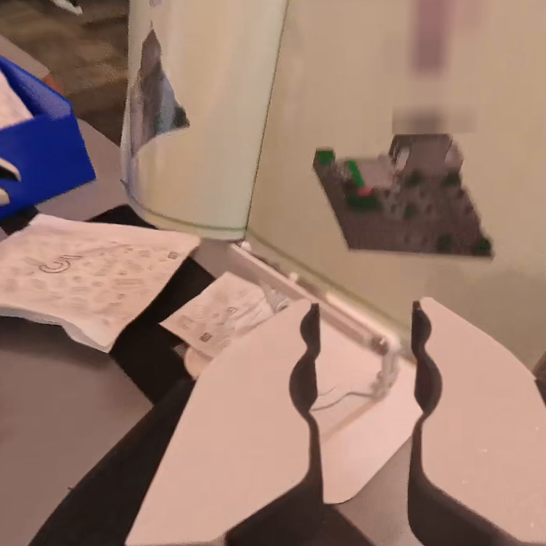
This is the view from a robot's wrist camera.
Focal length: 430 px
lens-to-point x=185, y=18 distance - 10.6 in.
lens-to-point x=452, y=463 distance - 2.6 in.
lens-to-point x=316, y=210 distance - 10.0 in.
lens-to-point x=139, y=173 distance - 12.1 in.
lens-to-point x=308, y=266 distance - 10.5 in.
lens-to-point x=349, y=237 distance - 9.5 in.
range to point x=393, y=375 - 14.1 in.
